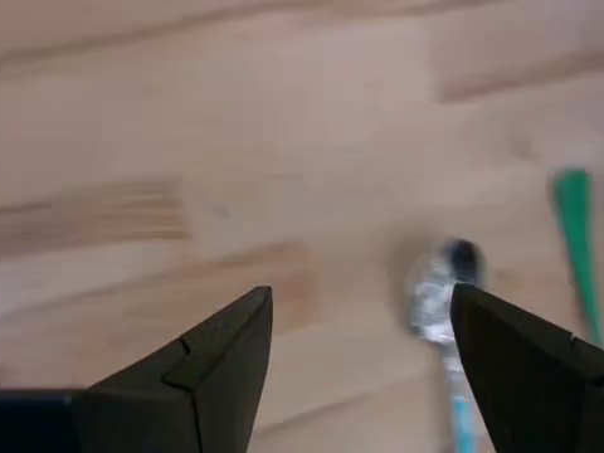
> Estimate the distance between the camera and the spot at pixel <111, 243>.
approx. 0.180 m
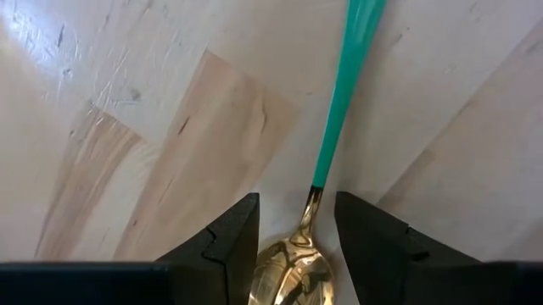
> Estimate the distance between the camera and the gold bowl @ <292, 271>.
approx. 0.112 m
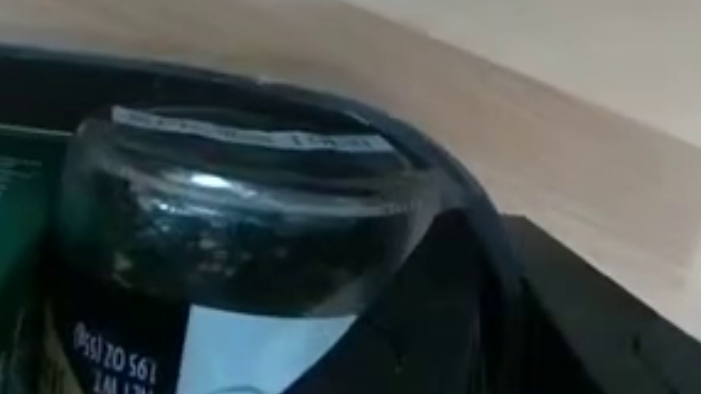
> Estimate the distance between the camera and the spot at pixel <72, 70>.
approx. 0.161 m
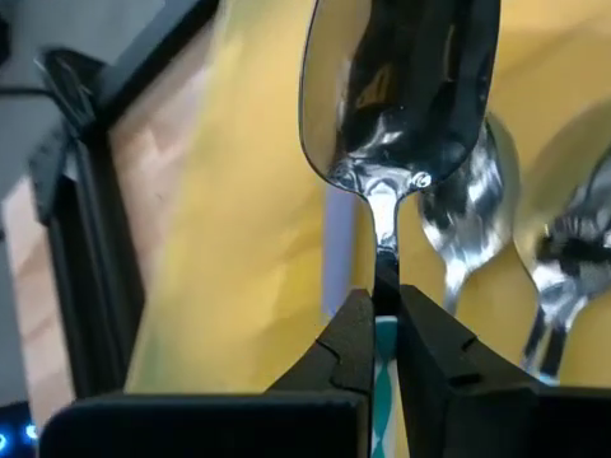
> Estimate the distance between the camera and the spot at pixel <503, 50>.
approx. 0.150 m
